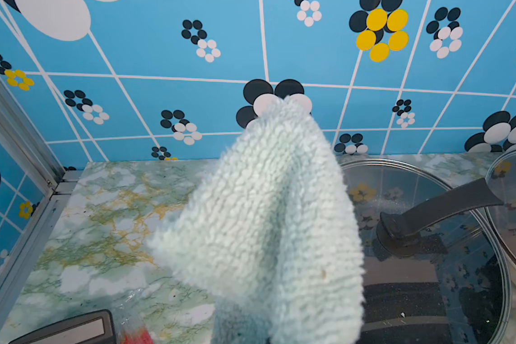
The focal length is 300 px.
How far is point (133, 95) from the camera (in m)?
0.541
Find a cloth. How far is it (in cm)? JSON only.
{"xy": [261, 239], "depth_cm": 8.6}
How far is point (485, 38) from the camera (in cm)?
52.1
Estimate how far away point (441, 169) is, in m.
0.672
